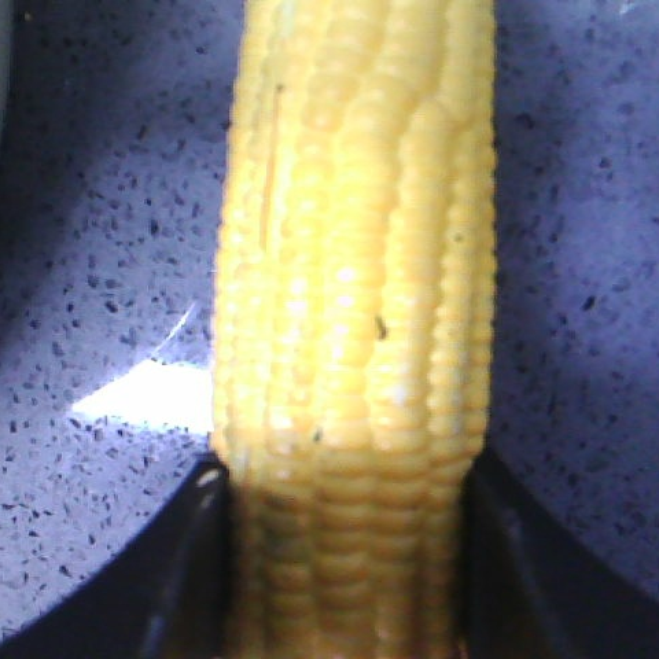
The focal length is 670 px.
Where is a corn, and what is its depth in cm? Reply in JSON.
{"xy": [356, 257], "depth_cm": 8.8}
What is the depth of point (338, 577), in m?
0.089
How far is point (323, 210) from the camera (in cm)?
8.9
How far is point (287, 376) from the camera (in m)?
0.091
